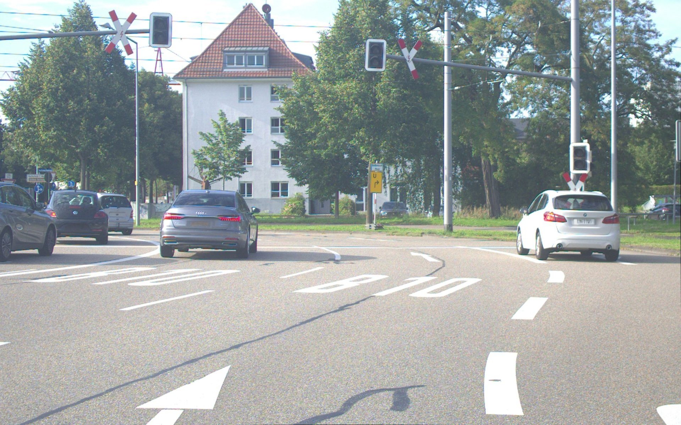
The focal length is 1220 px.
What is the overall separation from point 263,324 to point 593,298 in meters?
5.79

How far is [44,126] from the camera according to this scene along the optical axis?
64.9 m

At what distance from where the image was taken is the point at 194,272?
21.2 meters

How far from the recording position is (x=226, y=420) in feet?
26.2

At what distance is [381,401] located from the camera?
28.8ft

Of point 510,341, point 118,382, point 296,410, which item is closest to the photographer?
point 296,410

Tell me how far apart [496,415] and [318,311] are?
6.76 meters

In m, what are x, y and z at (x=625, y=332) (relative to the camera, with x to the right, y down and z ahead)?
(3.08, 1.32, 13.03)

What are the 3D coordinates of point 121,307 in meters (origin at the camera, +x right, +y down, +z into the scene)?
(-2.66, 1.22, 14.94)

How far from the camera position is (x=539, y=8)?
55.5 meters

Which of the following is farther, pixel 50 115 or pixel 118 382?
pixel 50 115

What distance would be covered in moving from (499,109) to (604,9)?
1585cm

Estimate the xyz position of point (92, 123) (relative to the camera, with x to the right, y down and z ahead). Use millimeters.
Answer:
(-12841, -4371, 63350)

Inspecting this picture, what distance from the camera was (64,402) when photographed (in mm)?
8482

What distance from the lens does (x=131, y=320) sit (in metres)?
13.6

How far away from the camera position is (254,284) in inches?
732

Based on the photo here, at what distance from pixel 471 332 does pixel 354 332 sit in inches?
49.6

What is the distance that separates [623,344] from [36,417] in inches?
242

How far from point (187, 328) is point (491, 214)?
50.6 metres

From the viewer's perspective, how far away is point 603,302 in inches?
653

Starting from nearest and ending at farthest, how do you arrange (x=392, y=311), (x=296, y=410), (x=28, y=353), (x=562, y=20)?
1. (x=296, y=410)
2. (x=28, y=353)
3. (x=392, y=311)
4. (x=562, y=20)

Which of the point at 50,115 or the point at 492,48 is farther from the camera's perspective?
the point at 50,115

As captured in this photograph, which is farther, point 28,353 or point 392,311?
point 392,311
